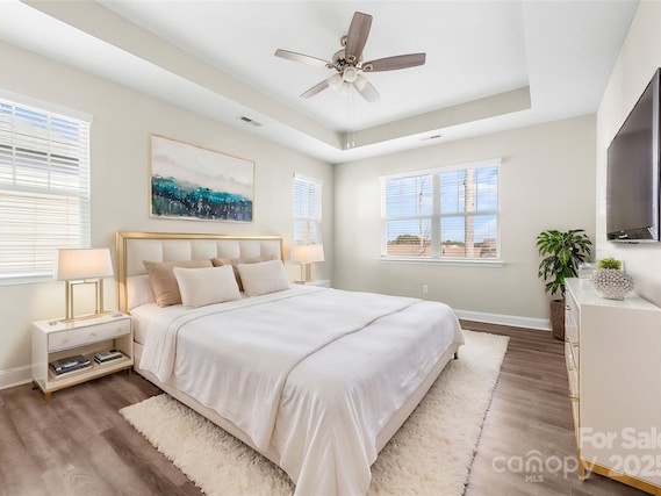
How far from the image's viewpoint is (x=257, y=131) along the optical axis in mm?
4219

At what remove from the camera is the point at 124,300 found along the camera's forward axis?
2866 millimetres

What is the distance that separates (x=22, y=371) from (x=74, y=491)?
5.53 ft

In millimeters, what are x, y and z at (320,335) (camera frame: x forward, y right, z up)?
(1907, -68, -547)

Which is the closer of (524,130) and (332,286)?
(524,130)

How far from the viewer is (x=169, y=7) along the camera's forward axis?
2.33 meters

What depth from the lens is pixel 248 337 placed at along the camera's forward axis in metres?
1.88

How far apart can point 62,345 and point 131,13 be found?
265cm

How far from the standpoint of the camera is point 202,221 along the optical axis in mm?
3711

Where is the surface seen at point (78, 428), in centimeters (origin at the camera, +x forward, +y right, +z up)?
(190, -161, -114)

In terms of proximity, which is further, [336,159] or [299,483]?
[336,159]

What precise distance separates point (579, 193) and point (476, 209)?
45.9 inches

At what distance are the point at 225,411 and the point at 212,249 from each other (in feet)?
7.53

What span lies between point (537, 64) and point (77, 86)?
4.09m

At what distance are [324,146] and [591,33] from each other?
3272mm

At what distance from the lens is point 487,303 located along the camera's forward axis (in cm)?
443

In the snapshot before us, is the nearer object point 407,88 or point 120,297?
point 120,297

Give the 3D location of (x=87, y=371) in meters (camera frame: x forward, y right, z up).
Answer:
(2.42, -1.97, -1.00)

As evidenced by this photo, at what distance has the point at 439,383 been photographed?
2.50 meters

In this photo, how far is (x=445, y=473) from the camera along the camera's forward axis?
5.07 feet

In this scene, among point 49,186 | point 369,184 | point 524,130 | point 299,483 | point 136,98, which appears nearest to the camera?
point 299,483

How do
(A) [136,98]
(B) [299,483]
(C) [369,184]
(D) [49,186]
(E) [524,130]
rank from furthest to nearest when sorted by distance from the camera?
1. (C) [369,184]
2. (E) [524,130]
3. (A) [136,98]
4. (D) [49,186]
5. (B) [299,483]

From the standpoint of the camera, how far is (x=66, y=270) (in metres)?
2.32
